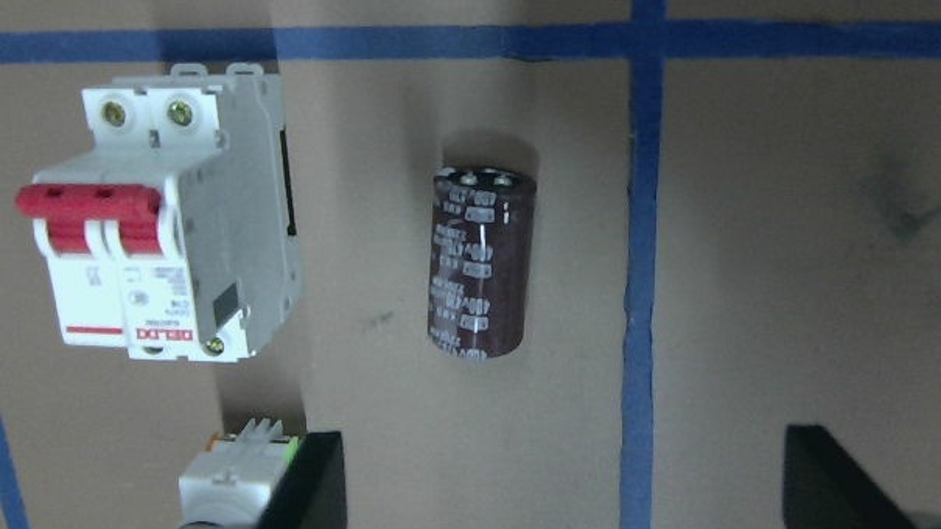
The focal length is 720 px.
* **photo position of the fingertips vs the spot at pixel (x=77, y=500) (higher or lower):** higher
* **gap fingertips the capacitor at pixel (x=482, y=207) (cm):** 6
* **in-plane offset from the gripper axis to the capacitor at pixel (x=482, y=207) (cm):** left 2; up 5
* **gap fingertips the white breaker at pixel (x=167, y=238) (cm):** 10
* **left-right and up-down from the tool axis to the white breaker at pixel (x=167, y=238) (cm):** left 9; up 5
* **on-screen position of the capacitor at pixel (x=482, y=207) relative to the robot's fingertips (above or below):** above
